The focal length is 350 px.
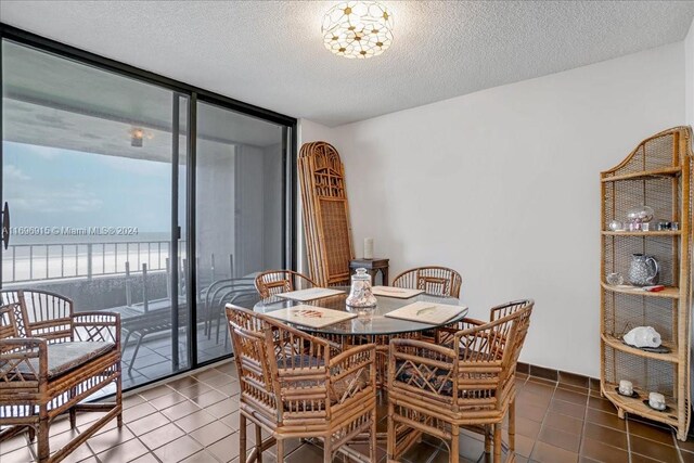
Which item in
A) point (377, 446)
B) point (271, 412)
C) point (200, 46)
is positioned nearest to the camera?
point (271, 412)

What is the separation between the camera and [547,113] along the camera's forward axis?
299 centimetres

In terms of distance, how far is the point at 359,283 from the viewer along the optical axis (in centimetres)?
231

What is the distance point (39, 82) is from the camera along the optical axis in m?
2.47

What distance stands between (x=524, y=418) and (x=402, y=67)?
8.98 feet

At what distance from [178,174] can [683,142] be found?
3.75 m

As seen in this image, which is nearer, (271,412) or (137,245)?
(271,412)

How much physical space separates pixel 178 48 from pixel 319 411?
2551mm

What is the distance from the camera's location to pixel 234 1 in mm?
2012

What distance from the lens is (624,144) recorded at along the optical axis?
2.67 metres

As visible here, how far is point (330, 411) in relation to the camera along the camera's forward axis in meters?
1.49

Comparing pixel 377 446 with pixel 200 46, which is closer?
pixel 377 446

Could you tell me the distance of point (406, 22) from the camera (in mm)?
2201

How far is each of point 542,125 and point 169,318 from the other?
3.64 meters

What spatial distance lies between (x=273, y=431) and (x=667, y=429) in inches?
98.0

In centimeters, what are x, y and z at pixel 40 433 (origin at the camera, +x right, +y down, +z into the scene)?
(-153, 101, 176)

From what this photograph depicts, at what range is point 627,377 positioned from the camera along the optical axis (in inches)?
103

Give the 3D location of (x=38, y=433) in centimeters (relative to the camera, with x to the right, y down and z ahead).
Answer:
(-153, 100, 175)

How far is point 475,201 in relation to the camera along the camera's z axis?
338 cm

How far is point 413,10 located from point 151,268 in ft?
9.00

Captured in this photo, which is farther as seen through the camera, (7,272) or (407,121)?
(407,121)

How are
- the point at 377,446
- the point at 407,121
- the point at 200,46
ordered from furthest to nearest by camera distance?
the point at 407,121, the point at 200,46, the point at 377,446

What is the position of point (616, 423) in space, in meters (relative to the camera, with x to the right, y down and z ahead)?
(1.77, 1.26, 2.32)
